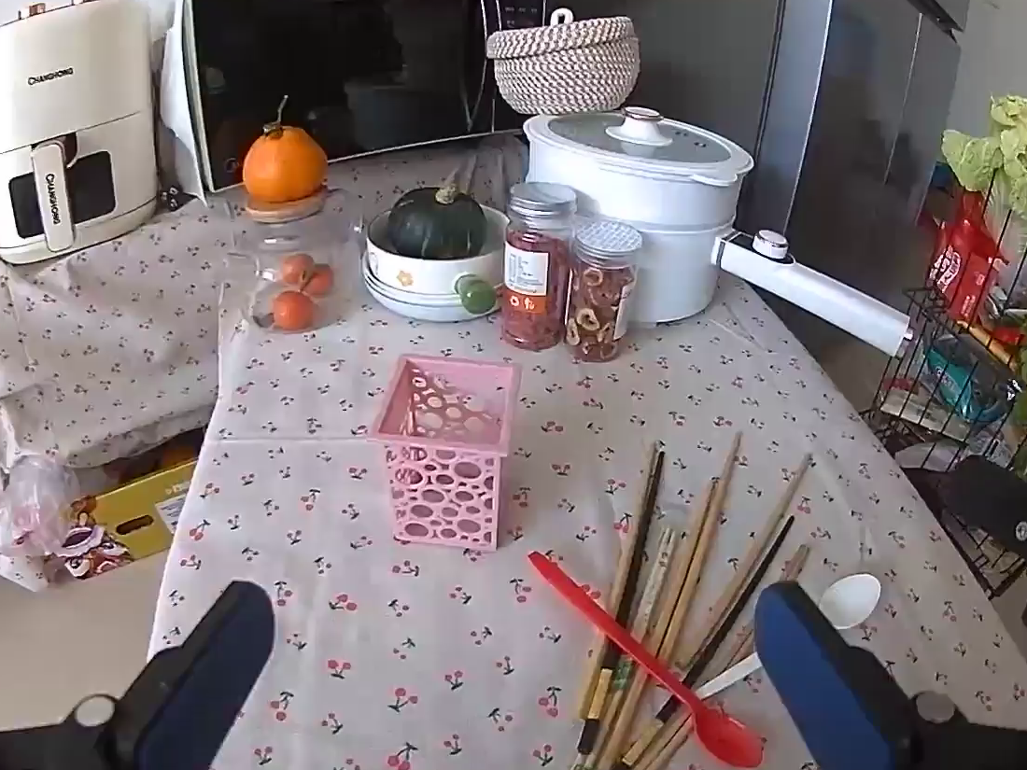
The physical width of the green squash at (x=435, y=223) comes out to 3.8 in.
Seen from the camera, the green squash at (x=435, y=223) lies at a depth of 20.5 in.
The span of the pink perforated utensil holder at (x=445, y=416) along its longest direction is 4.7 in.
The vector from the red spoon at (x=725, y=736) to the pink perforated utensil holder at (x=445, y=416) has a length of 10.4 in.
To fit around the pink perforated utensil holder at (x=445, y=416), the fingers should spread 2.5 in.
